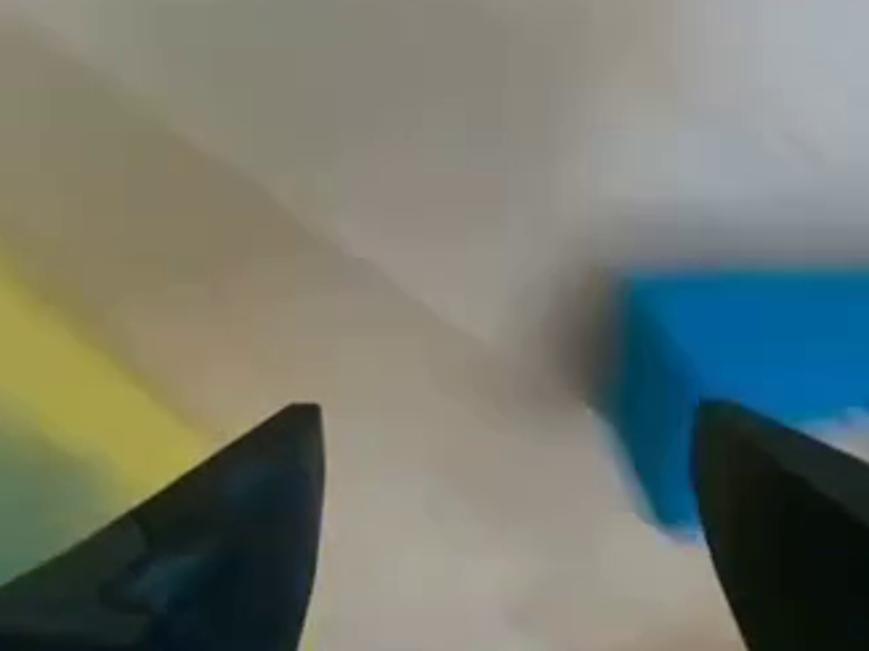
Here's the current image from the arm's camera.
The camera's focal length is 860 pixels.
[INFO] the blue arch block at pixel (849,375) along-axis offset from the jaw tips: 0.8 in
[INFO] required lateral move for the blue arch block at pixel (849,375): right
